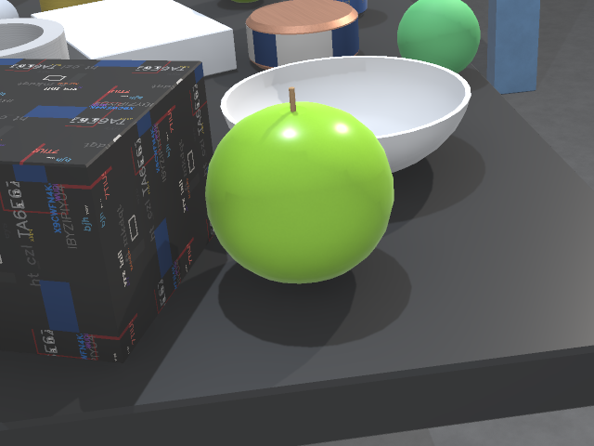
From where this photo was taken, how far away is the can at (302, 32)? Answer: 670 millimeters
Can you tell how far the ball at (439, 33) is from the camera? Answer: 618 millimeters
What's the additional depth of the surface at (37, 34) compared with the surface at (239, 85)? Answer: 127 millimeters
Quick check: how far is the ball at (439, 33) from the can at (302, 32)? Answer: 105 millimeters
